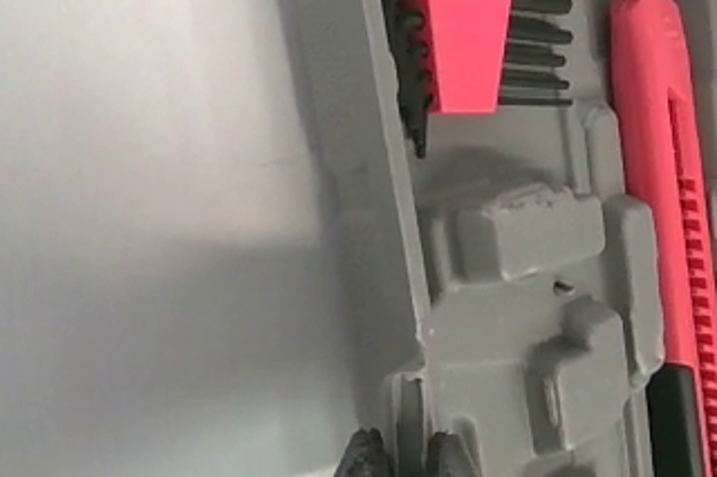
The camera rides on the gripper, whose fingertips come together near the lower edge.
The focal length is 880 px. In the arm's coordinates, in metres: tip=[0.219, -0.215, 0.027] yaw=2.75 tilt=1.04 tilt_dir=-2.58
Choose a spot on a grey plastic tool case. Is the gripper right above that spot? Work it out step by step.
Grey plastic tool case: pixel (503, 301)
Going straight down, the gripper lands at: (335, 441)
Offset right in the image ≈ 0.034 m
Offset up in the image ≈ 0.025 m
Image right, in the arm's axes = (cos(yaw), sin(yaw)) = (cos(2.75), sin(2.75)) = (-0.924, 0.382)
Image up, in the arm's axes = (-sin(yaw), cos(yaw)) = (-0.382, -0.924)
Move = offset right * image right + offset up * image up = 0.034 * (-0.924, 0.382) + 0.025 * (-0.382, -0.924) = (-0.041, -0.010) m
Goal = tip + move = (0.219, -0.215) + (-0.041, -0.010) = (0.178, -0.225) m
Distance to move = sqrt((-0.041)^2 + (-0.010)^2) = 0.042 m
Lined up (within 0.02 m)? 0.042 >= 0.02, so no
